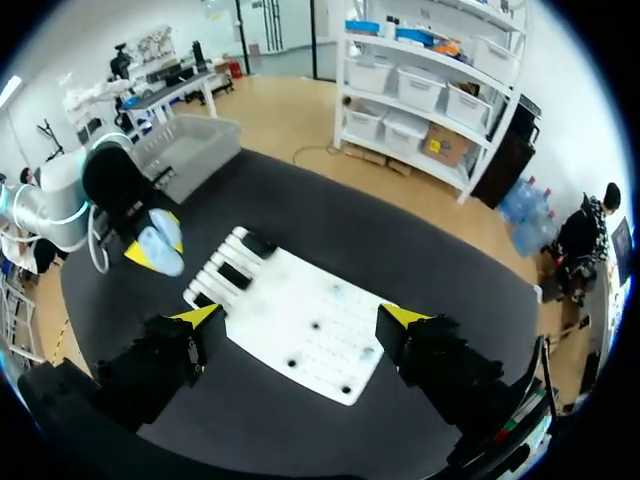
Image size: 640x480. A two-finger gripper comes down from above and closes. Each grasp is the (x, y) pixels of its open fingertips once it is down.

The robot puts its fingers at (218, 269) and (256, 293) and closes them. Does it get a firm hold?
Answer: Yes

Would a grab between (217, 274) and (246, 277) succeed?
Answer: No

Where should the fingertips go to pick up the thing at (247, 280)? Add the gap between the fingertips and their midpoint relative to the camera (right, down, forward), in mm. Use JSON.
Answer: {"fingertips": [[229, 290], [245, 268]], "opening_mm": 42, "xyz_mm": [-104, 68, 297]}

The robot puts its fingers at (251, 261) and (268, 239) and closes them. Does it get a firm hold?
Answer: Yes

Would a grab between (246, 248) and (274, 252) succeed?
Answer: No

